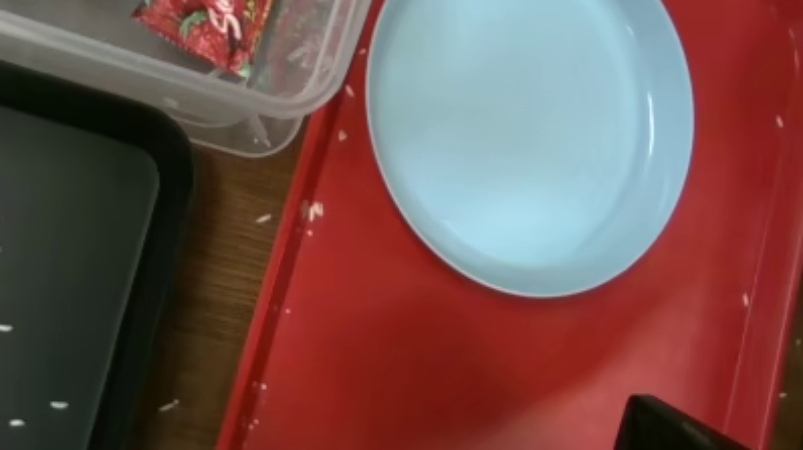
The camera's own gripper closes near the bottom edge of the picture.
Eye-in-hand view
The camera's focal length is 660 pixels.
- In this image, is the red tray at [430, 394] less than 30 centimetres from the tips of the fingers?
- yep
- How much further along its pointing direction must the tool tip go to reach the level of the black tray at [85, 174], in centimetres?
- 17.4 centimetres
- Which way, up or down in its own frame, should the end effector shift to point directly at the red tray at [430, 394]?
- down
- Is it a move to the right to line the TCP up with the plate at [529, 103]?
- yep
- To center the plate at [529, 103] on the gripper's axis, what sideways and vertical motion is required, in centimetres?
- 11.4 centimetres to the right; 3.1 centimetres down
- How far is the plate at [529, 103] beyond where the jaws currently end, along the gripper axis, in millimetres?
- 249 millimetres
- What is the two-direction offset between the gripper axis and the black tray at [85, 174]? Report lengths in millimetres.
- 90 millimetres to the left; 37 millimetres down
